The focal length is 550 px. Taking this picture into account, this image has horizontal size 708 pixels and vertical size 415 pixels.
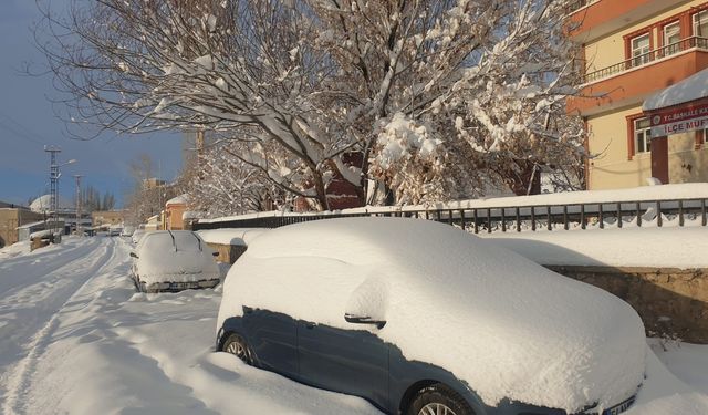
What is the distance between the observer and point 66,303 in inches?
435

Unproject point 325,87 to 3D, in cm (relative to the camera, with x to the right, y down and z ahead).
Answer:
(-66, -279, 1272)

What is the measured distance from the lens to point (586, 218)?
6918 millimetres

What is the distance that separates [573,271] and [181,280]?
790 centimetres

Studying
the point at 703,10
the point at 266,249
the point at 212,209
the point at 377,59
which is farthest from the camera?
the point at 212,209

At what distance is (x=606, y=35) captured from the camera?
19859mm

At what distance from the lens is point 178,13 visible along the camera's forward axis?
32.9ft

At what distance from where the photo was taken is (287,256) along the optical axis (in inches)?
198

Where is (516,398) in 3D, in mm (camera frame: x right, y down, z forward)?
(917, 1083, 3088)

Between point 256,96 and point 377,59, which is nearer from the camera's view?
point 256,96

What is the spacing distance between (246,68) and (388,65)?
3086 mm

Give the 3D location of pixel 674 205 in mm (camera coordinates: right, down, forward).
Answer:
(3695, -26, 6293)

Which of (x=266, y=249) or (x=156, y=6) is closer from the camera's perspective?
(x=266, y=249)

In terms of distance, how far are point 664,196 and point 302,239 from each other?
4.19m

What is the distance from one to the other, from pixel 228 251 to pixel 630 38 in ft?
50.7

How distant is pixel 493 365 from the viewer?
125 inches

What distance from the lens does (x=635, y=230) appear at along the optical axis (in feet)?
20.0

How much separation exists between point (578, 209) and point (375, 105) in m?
5.45

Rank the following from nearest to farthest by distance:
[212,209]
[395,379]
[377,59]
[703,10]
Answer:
1. [395,379]
2. [377,59]
3. [703,10]
4. [212,209]

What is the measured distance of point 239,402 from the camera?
13.8ft

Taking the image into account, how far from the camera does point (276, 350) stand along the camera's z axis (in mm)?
4793

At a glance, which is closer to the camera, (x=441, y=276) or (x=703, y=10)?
(x=441, y=276)

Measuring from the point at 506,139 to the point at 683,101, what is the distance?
4143 mm
